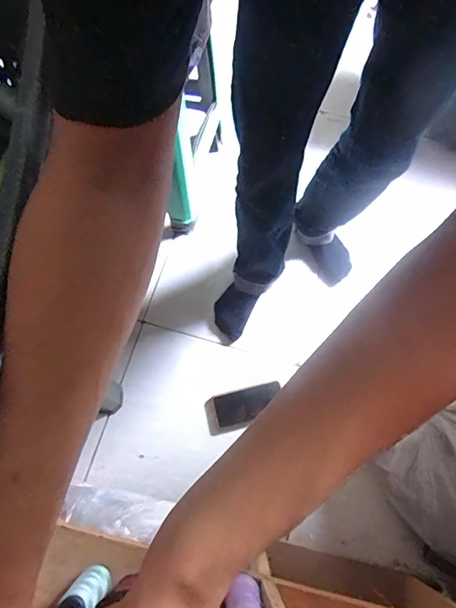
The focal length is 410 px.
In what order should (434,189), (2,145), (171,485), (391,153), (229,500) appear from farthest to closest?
(434,189)
(171,485)
(391,153)
(2,145)
(229,500)

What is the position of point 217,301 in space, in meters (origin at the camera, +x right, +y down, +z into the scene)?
(-0.027, -0.006, 1.028)

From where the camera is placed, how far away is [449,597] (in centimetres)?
71.9

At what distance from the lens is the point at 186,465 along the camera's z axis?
0.893 meters

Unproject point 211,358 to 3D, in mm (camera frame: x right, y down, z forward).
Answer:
(-40, 133, 995)

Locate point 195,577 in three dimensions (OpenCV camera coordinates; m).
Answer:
(-0.014, 0.120, 0.178)

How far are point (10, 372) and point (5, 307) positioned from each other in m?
0.037

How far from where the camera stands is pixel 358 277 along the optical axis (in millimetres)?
1256

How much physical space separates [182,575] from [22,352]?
0.142 metres

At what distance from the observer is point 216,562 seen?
0.177m

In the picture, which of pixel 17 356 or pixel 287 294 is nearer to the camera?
pixel 17 356

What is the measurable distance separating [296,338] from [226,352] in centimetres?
19.3

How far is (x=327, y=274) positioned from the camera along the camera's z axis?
1044 mm

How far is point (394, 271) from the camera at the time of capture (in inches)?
8.93

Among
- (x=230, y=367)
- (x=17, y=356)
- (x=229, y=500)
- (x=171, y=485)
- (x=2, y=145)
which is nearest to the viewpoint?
(x=229, y=500)

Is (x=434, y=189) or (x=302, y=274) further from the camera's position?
(x=434, y=189)

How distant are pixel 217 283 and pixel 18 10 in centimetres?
65.0

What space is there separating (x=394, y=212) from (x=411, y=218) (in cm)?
5.3

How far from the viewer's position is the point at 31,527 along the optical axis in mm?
210

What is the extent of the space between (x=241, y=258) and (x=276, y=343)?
0.787 feet

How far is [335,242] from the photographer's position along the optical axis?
1.049m

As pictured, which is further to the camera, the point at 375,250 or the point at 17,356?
the point at 375,250

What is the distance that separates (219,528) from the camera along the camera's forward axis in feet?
0.609
